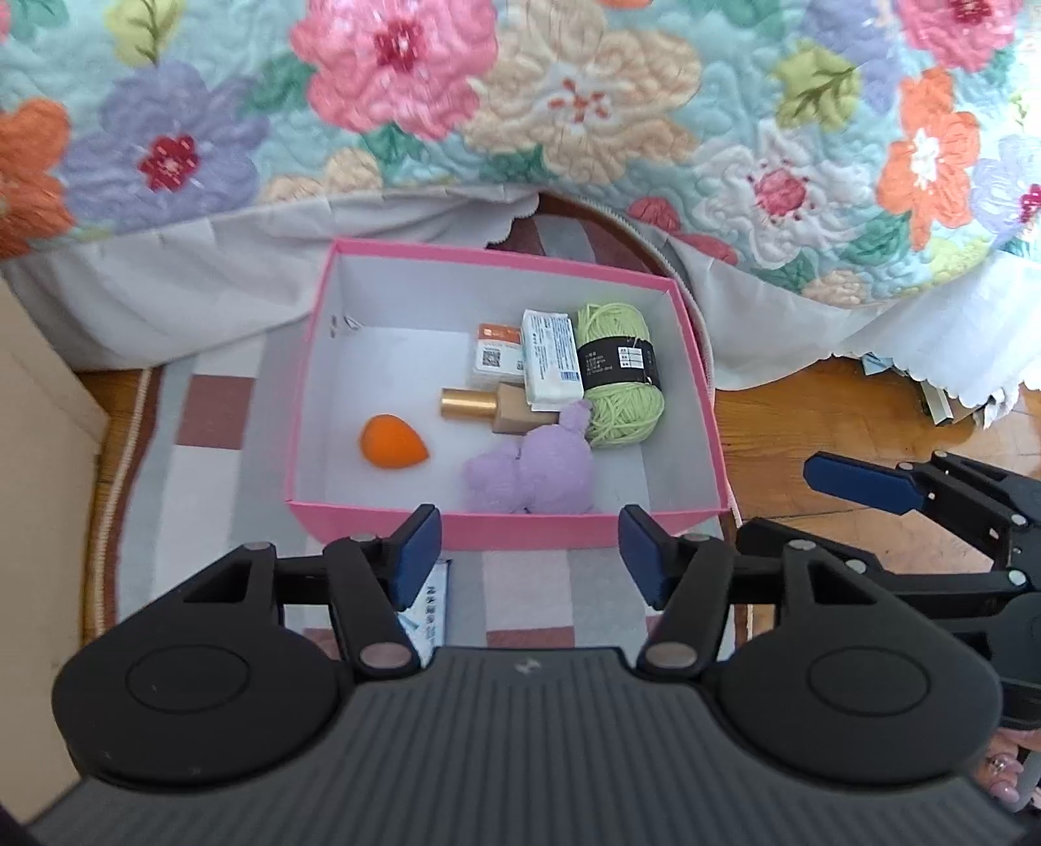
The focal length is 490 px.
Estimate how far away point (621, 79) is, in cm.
25.0
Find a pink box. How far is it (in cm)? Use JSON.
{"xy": [501, 518], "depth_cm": 26.9}
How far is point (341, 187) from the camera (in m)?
0.351
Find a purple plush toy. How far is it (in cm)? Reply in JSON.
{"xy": [531, 472], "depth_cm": 35.9}
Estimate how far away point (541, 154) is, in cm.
33.0
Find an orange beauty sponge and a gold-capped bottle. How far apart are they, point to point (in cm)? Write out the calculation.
Orange beauty sponge: pixel (391, 443), depth ≈ 35.0 cm
Gold-capped bottle: pixel (492, 407), depth ≈ 39.4 cm
Offset in the image plane ≈ 7.7 cm
Depth offset = 39.4 - 35.0 = 4.4 cm
Straight-line distance = √(offset in the image plane² + depth offset²) = √(7.7² + 4.4²) = 8.9 cm
